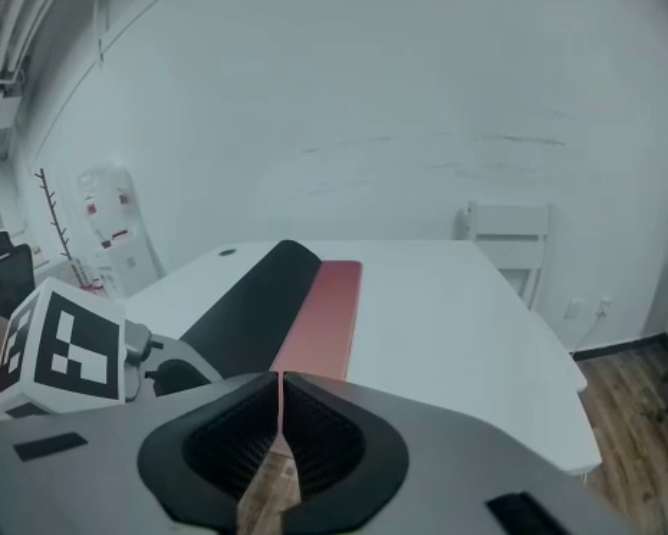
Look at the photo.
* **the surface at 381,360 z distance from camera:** 27.3 centimeters
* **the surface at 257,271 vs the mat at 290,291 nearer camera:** the mat at 290,291
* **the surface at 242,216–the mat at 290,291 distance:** 60.1 centimeters
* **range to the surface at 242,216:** 87.2 centimeters
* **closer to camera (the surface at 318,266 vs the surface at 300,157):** the surface at 318,266
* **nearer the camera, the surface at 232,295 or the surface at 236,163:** the surface at 232,295
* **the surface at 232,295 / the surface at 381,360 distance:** 32.5 centimeters
